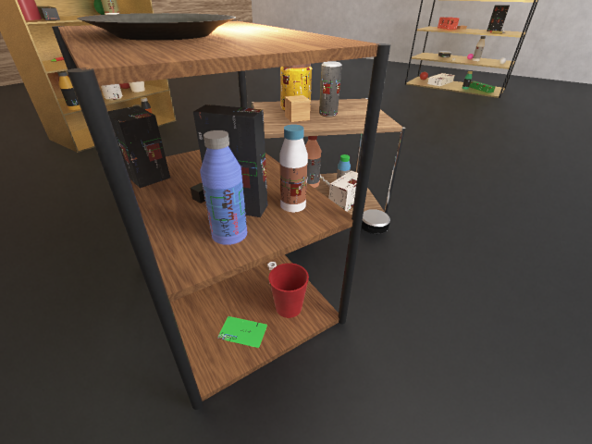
Q: What's the distance from my viewpoint to the card at (x=242, y=331)? Use cm. Digits only.
A: 63.4
Q: Which has the lower depth value, the bottle at (x=223, y=190) or the block at (x=297, y=108)?
A: bottle
Q: Find out if the box at (x=140, y=145) is farther than 29 centimetres from the camera
Return a boolean.
A: True
Q: What's the distance between the block at (x=297, y=108) and the bottle at (x=223, y=190)? Use cm. Digits only.
A: 50.9
Q: Not the pixel distance, the real one: how far is the card at (x=242, y=331) from the box at (x=140, y=145)? Use cm. Digits only.
A: 39.6
Q: The surface at (x=224, y=296) and the surface at (x=41, y=126): which of them is farther from the lens?
A: surface at (x=41, y=126)
Q: i need the depth for the surface at (x=422, y=384)
Use cm. Digits only.
A: 56.5
Q: Tell me by how much the surface at (x=261, y=153) is farther from the camera than the surface at (x=212, y=161). Use cm. Digits only.
A: 7.8
